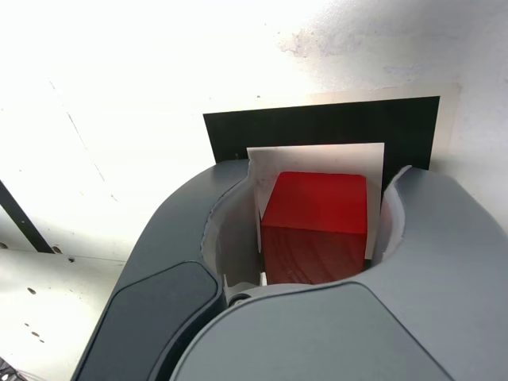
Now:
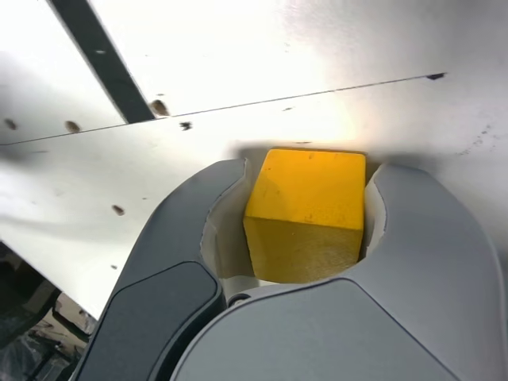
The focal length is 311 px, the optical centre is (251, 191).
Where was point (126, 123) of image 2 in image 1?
[37, 251]
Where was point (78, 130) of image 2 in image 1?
[7, 248]
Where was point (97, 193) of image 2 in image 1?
[17, 279]
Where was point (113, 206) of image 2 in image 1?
[28, 288]
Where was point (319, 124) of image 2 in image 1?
hidden
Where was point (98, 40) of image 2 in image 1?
[22, 217]
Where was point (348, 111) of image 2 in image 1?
hidden
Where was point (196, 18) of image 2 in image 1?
[72, 224]
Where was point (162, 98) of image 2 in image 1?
[58, 246]
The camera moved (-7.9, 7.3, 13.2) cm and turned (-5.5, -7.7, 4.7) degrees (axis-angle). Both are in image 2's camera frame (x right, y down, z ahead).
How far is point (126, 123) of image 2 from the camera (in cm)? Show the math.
Same point in image 1: (37, 251)
Lens distortion: small
With the camera's turn undone = (37, 251) rotated by (5.5, 7.7, -4.7) degrees = (100, 231)
Disparity in y = 231 - 123 = 108 px
Pixels from centre = 231 - 191 = 40 px
Depth = (focal length × move down - pixels from centre × move ahead) / disparity = (311 × 7.3 - 40 × 13.2) / 108 = (2270.3 - 528) / 108 = 1742.3 / 108 = 16.1 cm
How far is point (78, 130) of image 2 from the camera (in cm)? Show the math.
Same point in image 1: (7, 248)
Lens distortion: small
With the camera's turn undone = (7, 248) rotated by (5.5, 7.7, -4.7) degrees = (75, 230)
Disparity in y = 230 - 130 = 100 px
Pixels from centre = 230 - 191 = 39 px
Depth = (focal length × move down - pixels from centre × move ahead) / disparity = (311 × 7.3 - 39 × 13.2) / 100 = (2270.3 - 514.8) / 100 = 1755.5 / 100 = 17.6 cm
